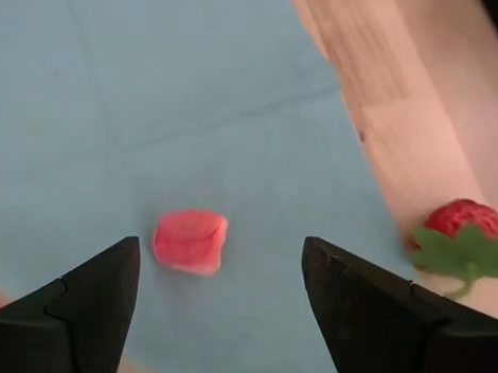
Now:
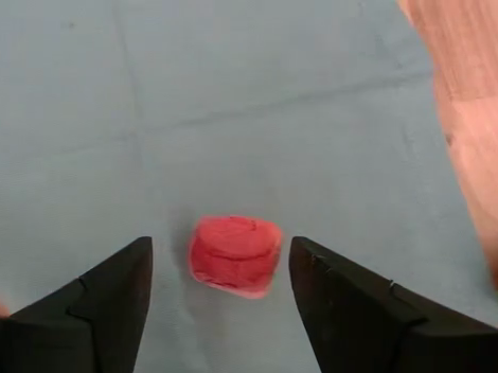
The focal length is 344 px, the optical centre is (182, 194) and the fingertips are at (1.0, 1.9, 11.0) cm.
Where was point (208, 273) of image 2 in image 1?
[166, 252]
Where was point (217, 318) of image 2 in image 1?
[180, 292]
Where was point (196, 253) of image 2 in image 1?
[159, 241]
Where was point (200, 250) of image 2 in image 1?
[162, 238]
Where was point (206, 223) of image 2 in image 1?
[166, 217]
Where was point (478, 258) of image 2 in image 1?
[392, 229]
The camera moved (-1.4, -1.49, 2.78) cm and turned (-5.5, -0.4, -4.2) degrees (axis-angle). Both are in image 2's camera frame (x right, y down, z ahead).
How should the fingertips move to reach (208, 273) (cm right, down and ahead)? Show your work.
Match in image 1: (166, 252)
Lens distortion: small
With the camera's turn undone = (166, 252) rotated by (5.5, 0.4, 4.2) degrees = (166, 217)
Parallax in y = 217 - 273 = -56 px
Pixels from centre = 217 - 194 = 23 px
Depth = (focal length * move down - pixels from centre * move ahead) / parallax = (344 * (-1.49) - 23 * 2.78) / (-56) = (-512.56 - 63.94) / (-56) = -576.5 / (-56) = 10.3 cm
Right of the camera = (x - centre x) * depth / focal length = (208 - 182) * 10.3 / 344 = 0.8 cm
Down from the camera = (y - centre y) * depth / focal length = (273 - 194) * 10.3 / 344 = 2.4 cm
From the fingertips = (right, down, depth) - fingertips = (0.8, 2.4, 10.3) - (1.0, 1.9, 11.0) = (-0.2, 0.5, -0.7) cm
Between the fingers? yes
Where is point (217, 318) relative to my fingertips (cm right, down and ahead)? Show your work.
Match in image 1: (180, 292)
Lens distortion: small
With the camera's turn undone = (180, 292) rotated by (5.5, 0.4, 4.2) degrees = (177, 257)
Parallax in y = 257 - 318 = -61 px
Pixels from centre = 257 - 194 = 63 px
Depth = (focal length * move down - pixels from centre * move ahead) / parallax = (344 * (-1.49) - 63 * 2.78) / (-61) = (-512.56 - 175.14) / (-61) = -687.7 / (-61) = 11.3 cm
Right of the camera = (x - centre x) * depth / focal length = (217 - 182) * 11.3 / 344 = 1.1 cm
Down from the camera = (y - centre y) * depth / focal length = (318 - 194) * 11.3 / 344 = 4.1 cm
From the fingertips = (right, down, depth) - fingertips = (1.1, 4.1, 11.3) - (1.0, 1.9, 11.0) = (0.1, 2.2, 0.3) cm
Between the fingers? no
